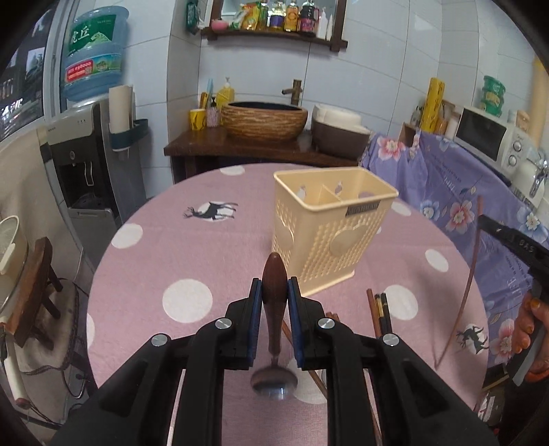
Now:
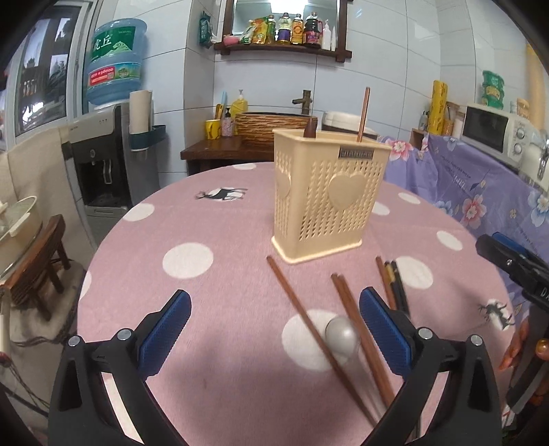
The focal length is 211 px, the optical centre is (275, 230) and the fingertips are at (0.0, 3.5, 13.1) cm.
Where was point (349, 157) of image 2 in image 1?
[354, 213]
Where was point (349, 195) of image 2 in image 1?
[349, 242]
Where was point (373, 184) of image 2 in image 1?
[373, 228]
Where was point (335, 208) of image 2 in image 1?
[334, 255]
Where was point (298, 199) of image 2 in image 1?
[300, 256]
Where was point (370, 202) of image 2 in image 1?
[368, 242]
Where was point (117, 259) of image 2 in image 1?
[115, 298]
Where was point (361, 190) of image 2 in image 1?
[361, 236]
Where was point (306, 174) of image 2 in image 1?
[311, 236]
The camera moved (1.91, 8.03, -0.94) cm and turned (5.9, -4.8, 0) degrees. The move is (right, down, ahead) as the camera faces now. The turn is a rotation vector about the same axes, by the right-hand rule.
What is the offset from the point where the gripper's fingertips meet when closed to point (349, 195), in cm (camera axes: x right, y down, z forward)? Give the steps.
Same point in image 1: (349, 242)
Lens distortion: small
With the camera's turn undone = (349, 242) rotated by (-5.9, 4.8, 0) degrees = (371, 265)
Shift in y = 265 − 195 = 70 px
Pixels from centre = 265 − 230 = 35 px
Depth = (focal length × move down − pixels from centre × move ahead) / shift = (211 × 8.03 − 35 × (-0.94)) / 70 = (1694.33 − (-32.9)) / 70 = 1727.23 / 70 = 24.7 cm
Right of the camera ≈ 9.2 cm
Down from the camera ≈ -4.3 cm
From the fingertips = (right, down, depth) − fingertips = (9.2, -4.3, 24.7) − (0.0, 3.5, 13.1) = (9.2, -7.8, 11.6) cm
Between the fingers? no
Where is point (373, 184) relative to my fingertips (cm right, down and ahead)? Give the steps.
Same point in image 1: (373, 228)
Lens distortion: too large to triangulate
Depth ≈ 24.2 cm
Right of the camera ≈ 12.4 cm
Down from the camera ≈ -5.9 cm
From the fingertips = (right, down, depth) − fingertips = (12.4, -5.9, 24.2) − (0.0, 3.5, 13.1) = (12.4, -9.4, 11.1) cm
Between the fingers? no
